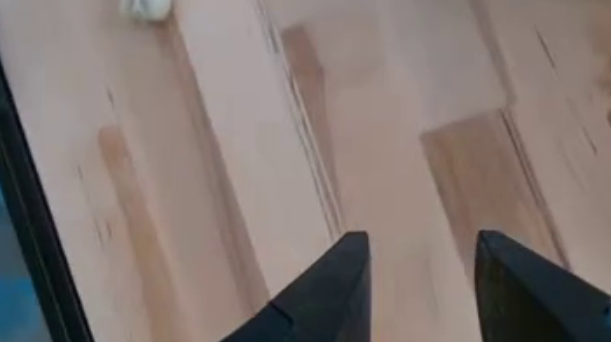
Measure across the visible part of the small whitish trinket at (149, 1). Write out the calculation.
Real size ≈ 2.3 cm
Opposite edges: (121, 1), (171, 1)
Apparent size = 171 - 121 = 50 px
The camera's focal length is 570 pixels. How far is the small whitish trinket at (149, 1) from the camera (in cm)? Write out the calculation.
Depth = focal length * real size / apparent size = 570 * 2.3 / 50 = 26.2 cm
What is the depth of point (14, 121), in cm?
27.7
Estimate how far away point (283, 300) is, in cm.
7.5
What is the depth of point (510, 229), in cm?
24.0
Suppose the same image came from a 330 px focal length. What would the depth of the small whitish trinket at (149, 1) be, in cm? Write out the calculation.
Depth = focal length * real size / apparent size = 330 * 2.3 / 50 = 15.2 cm
